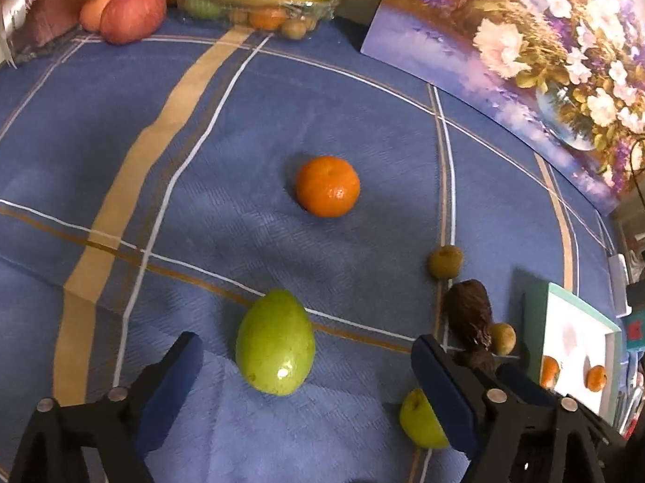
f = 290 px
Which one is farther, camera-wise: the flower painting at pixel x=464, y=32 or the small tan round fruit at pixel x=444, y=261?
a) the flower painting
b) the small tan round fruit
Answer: a) the flower painting
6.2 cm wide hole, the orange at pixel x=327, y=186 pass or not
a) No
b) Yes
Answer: b) Yes
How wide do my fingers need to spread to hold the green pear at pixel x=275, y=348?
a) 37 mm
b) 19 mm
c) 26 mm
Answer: a) 37 mm
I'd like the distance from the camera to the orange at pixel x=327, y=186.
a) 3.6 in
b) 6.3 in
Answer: b) 6.3 in
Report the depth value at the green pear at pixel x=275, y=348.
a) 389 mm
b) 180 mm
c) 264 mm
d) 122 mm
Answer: d) 122 mm
